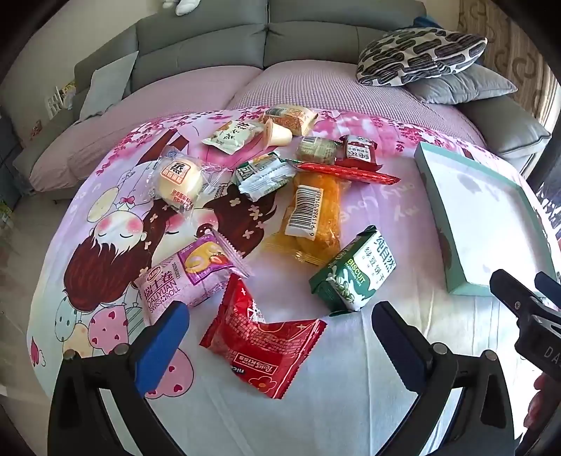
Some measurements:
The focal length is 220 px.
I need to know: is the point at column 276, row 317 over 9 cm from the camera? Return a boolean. True
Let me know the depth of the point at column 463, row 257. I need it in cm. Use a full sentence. The camera sees the point at column 463, row 257 at a depth of 18.2 cm.
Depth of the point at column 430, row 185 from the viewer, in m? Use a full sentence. The point at column 430, row 185 lies at roughly 0.220 m from the camera.
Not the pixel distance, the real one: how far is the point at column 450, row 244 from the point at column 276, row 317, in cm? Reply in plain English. Straight-line distance, the point at column 450, row 244 to the point at column 276, row 317: 18.6 cm.
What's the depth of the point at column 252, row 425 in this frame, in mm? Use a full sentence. From where the picture was taken, the point at column 252, row 425 is about 123 mm away.
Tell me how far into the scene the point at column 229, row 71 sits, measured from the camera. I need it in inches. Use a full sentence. Seen from the camera, the point at column 229, row 71 lies at a depth of 25.4 in.
